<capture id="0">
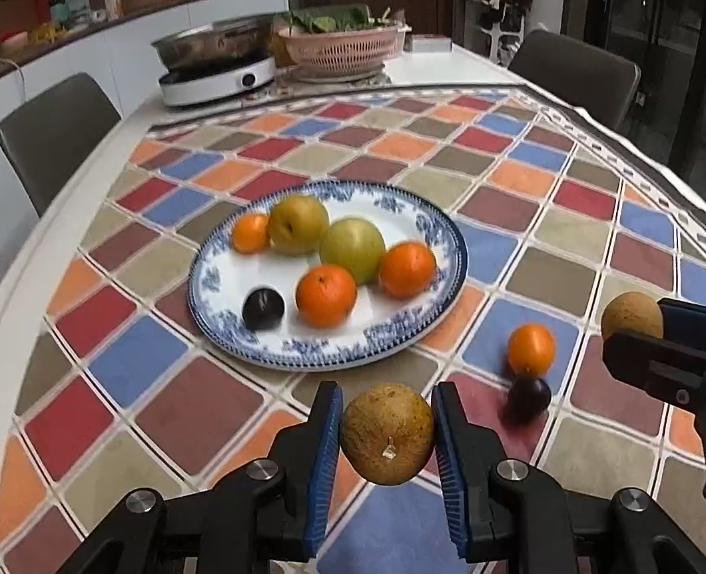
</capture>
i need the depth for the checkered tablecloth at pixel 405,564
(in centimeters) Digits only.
16.3
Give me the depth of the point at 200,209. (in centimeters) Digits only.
41.1
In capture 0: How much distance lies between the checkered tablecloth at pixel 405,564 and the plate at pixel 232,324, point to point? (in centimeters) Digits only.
18.7
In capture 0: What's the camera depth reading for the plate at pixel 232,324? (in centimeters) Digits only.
27.3
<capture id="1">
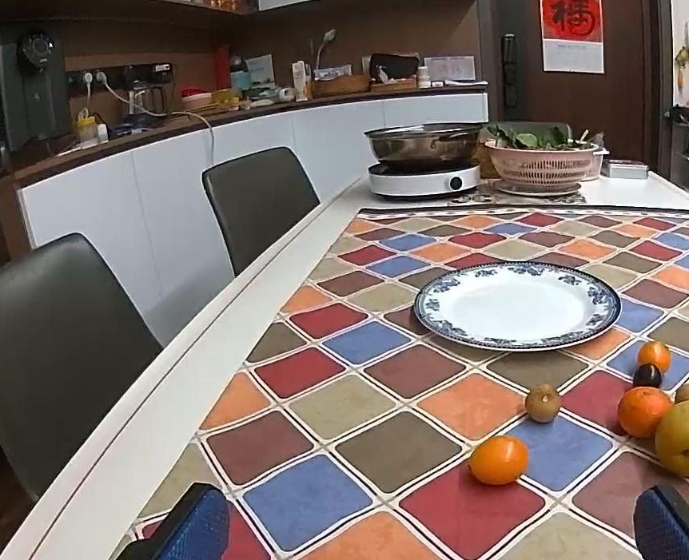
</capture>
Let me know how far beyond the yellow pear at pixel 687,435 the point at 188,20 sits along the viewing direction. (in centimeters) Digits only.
168.6
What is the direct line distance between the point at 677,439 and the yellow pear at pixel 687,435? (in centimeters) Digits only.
0.7
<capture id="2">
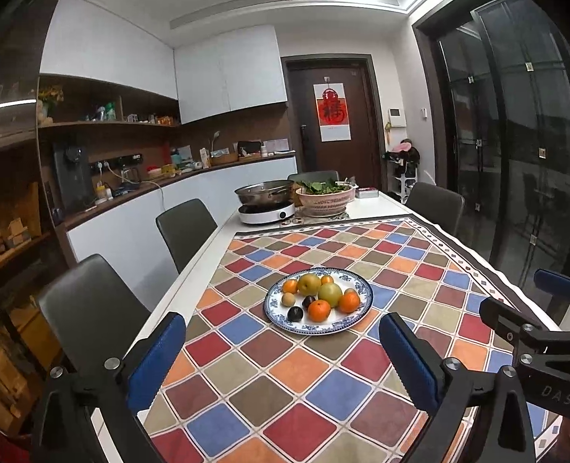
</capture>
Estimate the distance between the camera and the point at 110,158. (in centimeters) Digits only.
130.5
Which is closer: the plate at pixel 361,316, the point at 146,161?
plate at pixel 361,316
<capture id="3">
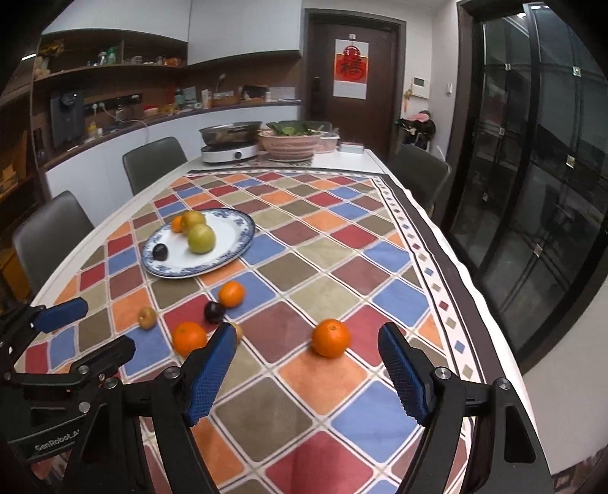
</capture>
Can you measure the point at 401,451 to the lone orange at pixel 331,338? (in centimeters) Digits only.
13.5
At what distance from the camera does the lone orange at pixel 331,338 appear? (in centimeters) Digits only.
22.0
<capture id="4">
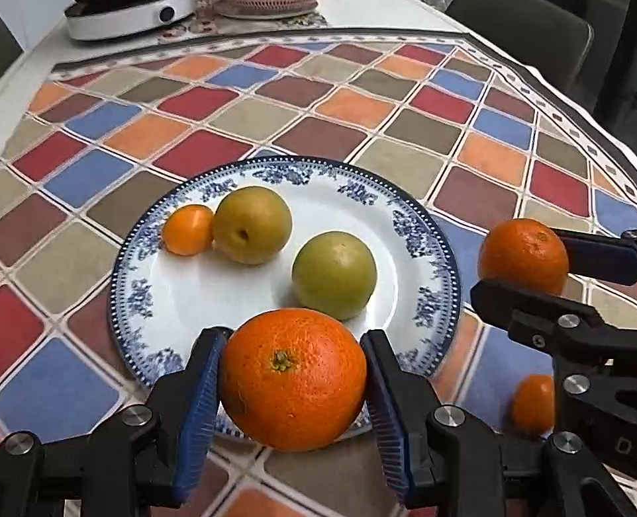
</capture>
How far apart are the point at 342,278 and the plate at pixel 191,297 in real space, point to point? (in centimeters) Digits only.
9.3
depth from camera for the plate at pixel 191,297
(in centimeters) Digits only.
23.9
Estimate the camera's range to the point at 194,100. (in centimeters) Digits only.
40.8
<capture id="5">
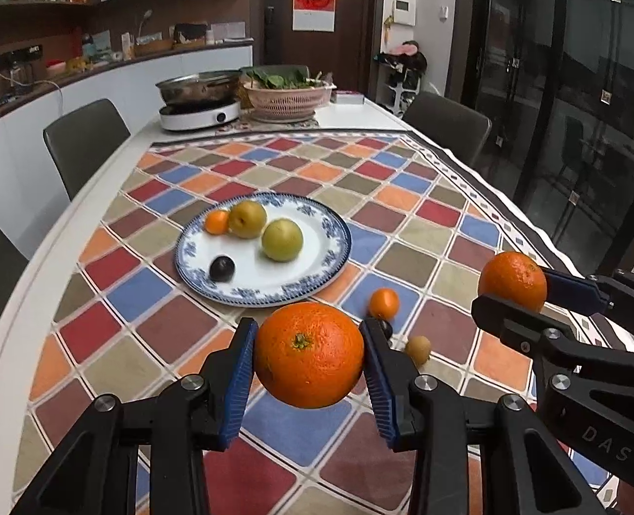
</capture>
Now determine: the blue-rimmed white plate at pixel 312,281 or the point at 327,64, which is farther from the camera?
point at 327,64
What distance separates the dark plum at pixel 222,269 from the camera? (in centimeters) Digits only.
31.2
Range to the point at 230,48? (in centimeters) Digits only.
153.1
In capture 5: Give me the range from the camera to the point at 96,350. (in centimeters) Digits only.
24.2
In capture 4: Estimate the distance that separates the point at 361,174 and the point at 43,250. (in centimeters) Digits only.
25.3
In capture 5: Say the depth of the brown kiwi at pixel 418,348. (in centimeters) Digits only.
25.0
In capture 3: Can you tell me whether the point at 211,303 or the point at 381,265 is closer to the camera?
point at 211,303
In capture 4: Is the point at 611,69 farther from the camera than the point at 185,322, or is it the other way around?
point at 611,69
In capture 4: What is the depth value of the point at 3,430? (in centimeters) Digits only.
16.8
